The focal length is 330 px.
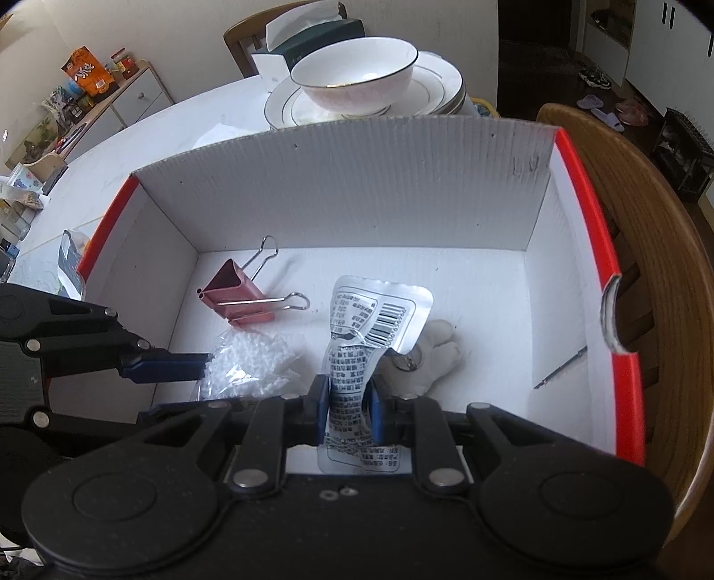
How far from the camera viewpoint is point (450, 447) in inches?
2.70

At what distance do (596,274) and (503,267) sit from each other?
0.117 meters

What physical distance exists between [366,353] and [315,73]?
27.7 cm

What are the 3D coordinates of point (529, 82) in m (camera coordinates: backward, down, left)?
(-1.496, -1.378, -1.111)

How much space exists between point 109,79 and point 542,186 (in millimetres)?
1377

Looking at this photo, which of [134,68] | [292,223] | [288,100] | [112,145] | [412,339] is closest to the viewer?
[412,339]

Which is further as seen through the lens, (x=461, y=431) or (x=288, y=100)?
(x=288, y=100)

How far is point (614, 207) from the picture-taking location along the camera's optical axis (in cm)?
24.6

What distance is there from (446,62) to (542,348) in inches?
11.69

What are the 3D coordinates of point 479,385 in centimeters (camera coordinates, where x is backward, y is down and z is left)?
(-18.4, 4.8, -7.7)

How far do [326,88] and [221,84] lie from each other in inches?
46.12

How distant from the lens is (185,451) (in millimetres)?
60

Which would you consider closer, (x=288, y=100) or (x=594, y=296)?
(x=594, y=296)

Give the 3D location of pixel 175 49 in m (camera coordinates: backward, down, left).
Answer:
(-0.845, -0.964, 0.659)

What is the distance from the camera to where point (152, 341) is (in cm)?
22.6

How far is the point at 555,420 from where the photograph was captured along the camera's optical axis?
127 millimetres

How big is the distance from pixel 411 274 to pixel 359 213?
2.15 inches

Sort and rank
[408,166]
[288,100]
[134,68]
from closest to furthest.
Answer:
[408,166] → [288,100] → [134,68]

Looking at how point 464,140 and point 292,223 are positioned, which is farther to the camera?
point 292,223

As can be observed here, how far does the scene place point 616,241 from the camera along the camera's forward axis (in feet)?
0.862

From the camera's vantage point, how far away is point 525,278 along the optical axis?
0.206 metres

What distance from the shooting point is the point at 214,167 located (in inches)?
7.39

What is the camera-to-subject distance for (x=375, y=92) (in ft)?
0.746
